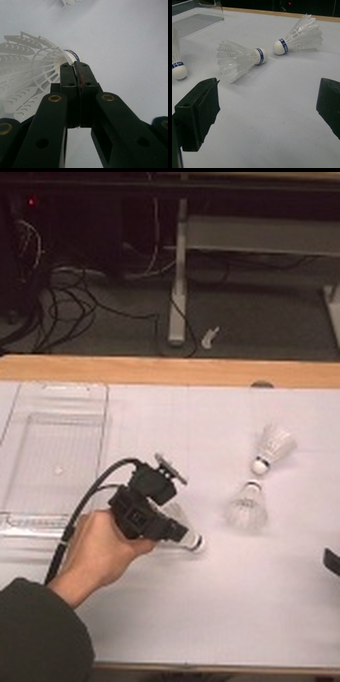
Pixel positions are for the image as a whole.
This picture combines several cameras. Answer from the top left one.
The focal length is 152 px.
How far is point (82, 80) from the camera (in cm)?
9.5
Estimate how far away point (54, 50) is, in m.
0.140
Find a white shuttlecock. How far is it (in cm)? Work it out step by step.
Pixel: (22, 75)
Endpoints: (2, 100), (43, 37)
Apparent span = √((43 − 2)² + (100 − 37)²) = 75 px
Physical span ≈ 6.5 cm
Distance = focal length × physical span / apparent span = 152 × 6.5 / 75 = 13.2 cm
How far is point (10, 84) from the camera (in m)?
0.126
